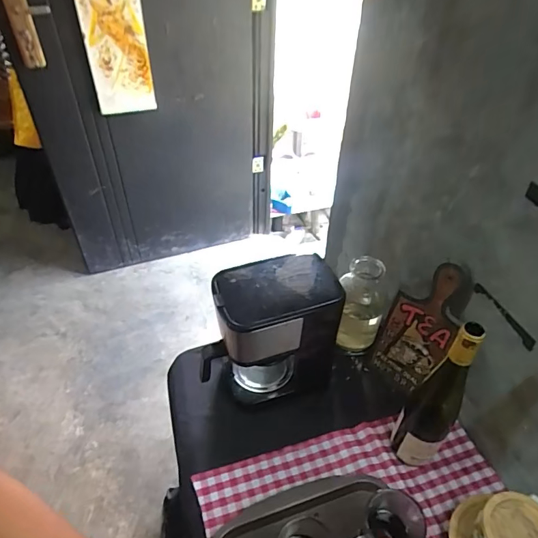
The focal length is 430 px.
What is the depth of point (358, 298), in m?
0.825
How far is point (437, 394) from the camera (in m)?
0.601
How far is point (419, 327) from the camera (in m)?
0.761
